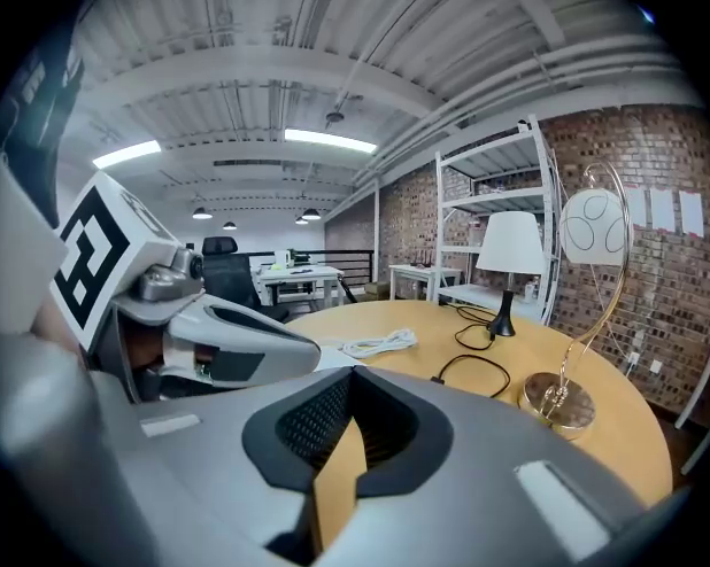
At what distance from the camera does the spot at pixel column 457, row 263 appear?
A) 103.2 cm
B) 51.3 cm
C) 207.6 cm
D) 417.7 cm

C

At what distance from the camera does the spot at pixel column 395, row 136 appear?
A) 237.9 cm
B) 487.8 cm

A

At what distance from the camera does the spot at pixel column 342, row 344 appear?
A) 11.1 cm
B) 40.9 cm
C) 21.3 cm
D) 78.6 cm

B

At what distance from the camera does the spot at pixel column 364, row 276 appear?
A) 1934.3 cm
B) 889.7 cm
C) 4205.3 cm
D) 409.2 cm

D

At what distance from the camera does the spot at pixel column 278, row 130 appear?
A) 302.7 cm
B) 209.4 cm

B

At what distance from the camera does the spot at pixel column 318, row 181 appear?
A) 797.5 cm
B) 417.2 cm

B

